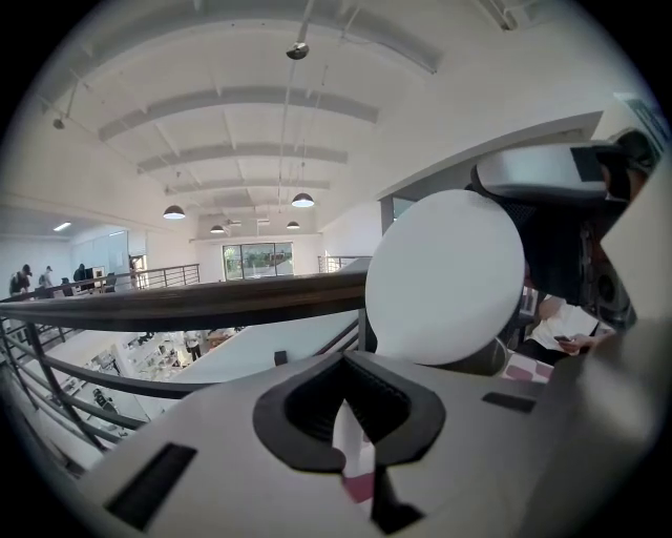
Q1. How far apart are the spot at [224, 377] and the spot at [341, 149] in real space, point to point? No need to be exact. Use a full sentence.
A1. In the real scene, the spot at [224, 377] and the spot at [341, 149] are separated by 516 cm, point to point.

Q2. Is the spot at [224, 377] less than 90 cm from the camera? Write 1 for yes and 0 for no.
A2. 0

Q3. What's the camera's distance to the spot at [212, 177]? No need to be exact. Use a full sentence.
A3. Relative to the camera, the spot at [212, 177] sits at a depth of 363 cm.

Q4. Estimate how far from the lens the spot at [315, 234] is. No need to be exact. Use a full sentence.
A4. From the look of it, the spot at [315, 234] is 635 cm from the camera.

Q5. how far away is the spot at [225, 242] from the spot at [212, 177]
No need to be exact. Use a full sentence.
A5. The distance from the spot at [212, 177] to the spot at [225, 242] is 256 cm.

Q6. Estimate how far from the lens the spot at [271, 310] is. No need to be exact. Use a full sentence.
A6. Measured from the camera, the spot at [271, 310] is 26 cm away.

